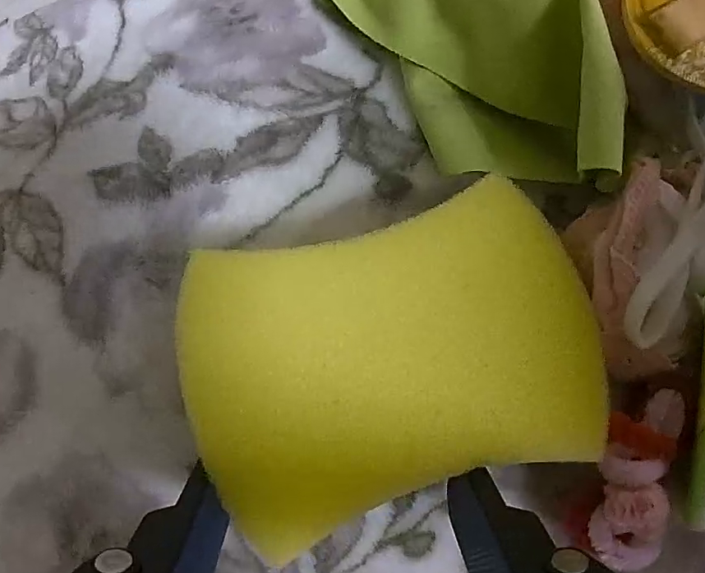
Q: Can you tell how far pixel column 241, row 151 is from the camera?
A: around 0.158 metres
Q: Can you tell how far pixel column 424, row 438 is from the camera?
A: around 0.099 metres
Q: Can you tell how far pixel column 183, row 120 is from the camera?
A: around 0.162 metres
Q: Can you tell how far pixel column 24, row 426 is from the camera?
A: around 0.129 metres
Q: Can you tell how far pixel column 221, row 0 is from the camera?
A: around 0.182 metres
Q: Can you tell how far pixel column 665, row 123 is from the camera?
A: around 0.130 metres
